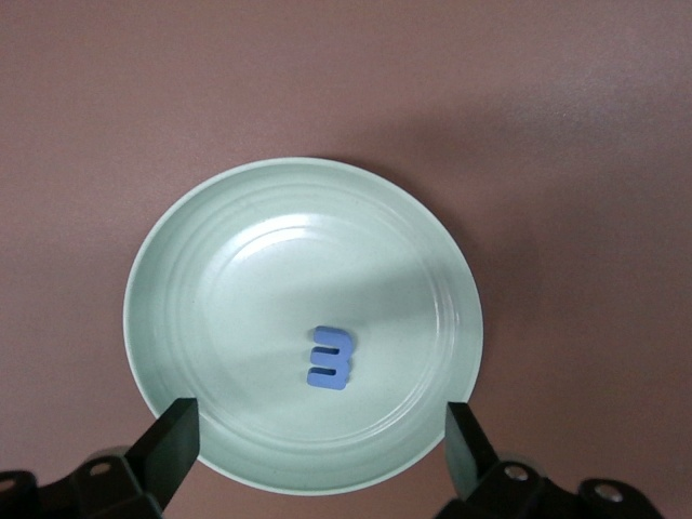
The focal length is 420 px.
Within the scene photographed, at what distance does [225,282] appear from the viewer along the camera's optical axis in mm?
250

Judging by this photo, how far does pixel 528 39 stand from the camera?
219 millimetres

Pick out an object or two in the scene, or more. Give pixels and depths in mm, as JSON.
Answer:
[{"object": "round pale mint-green plate", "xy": [195, 271], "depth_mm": 247}]

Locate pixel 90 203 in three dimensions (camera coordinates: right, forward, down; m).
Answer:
(-0.154, 0.247, -0.036)

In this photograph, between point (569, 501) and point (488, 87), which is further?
point (488, 87)

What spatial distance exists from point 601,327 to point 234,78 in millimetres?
258

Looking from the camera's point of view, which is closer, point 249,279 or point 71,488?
point 71,488

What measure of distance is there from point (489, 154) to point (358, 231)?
0.278 feet

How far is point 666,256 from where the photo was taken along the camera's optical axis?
240mm

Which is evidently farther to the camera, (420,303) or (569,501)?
(420,303)

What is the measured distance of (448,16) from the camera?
0.716 ft

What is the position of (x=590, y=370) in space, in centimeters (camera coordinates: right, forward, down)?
(14.9, 25.7, 6.6)

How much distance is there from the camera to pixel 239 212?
235 millimetres

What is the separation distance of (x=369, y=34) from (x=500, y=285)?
0.159 metres

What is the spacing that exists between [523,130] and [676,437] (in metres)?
0.218

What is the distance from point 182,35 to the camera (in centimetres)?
22.5

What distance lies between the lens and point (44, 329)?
266mm

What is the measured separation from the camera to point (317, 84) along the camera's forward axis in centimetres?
22.8
